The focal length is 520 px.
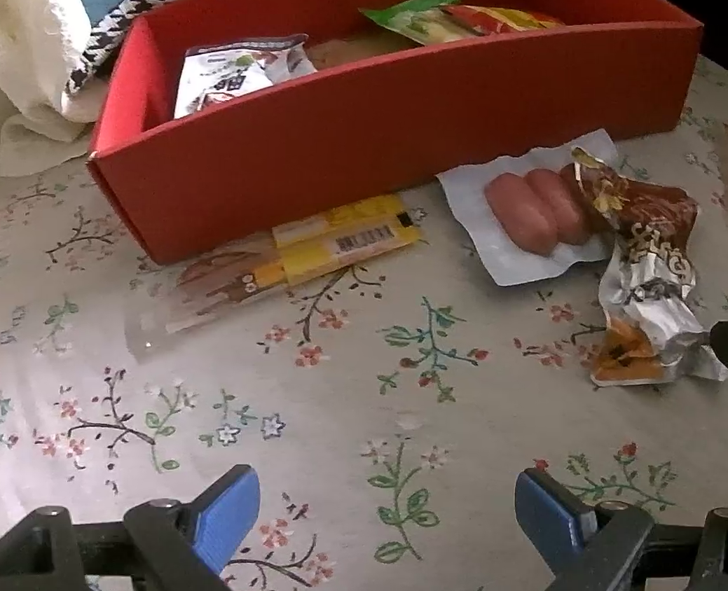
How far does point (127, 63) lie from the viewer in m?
0.243

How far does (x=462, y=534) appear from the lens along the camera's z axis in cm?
15.5

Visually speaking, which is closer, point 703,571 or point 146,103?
point 703,571

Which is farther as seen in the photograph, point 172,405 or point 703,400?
point 172,405

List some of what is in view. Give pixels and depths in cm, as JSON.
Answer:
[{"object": "white printed pouch", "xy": [235, 78], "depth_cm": 22.8}, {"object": "yellow-labelled packet", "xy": [326, 249], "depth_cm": 21.3}]

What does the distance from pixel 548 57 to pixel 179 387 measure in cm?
20.1

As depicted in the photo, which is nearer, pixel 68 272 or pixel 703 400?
pixel 703 400

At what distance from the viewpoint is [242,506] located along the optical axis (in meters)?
0.122

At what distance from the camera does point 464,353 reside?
0.188 metres

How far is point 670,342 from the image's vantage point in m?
0.162

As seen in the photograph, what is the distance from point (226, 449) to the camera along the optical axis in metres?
0.182

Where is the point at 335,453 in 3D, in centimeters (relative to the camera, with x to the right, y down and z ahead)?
(-1.0, 5.5, 17.6)

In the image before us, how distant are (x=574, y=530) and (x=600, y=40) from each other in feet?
0.626

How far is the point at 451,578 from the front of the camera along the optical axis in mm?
148

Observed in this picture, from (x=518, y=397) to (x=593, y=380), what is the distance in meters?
0.029

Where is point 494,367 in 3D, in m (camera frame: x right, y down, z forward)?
(0.047, 0.026, 0.184)

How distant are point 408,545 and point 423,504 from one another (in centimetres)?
1.5

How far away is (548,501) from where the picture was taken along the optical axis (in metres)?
0.104
